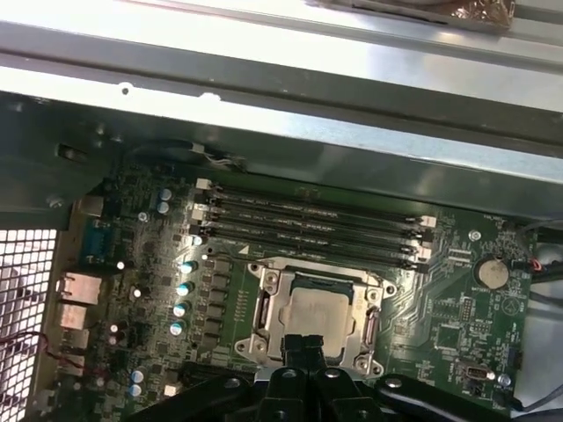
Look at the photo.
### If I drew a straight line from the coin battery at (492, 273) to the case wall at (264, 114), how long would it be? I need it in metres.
Estimated: 0.213 m.

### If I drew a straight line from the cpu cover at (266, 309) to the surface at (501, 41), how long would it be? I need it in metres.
Estimated: 0.269 m.

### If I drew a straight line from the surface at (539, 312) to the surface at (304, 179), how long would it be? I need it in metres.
Estimated: 0.198 m.

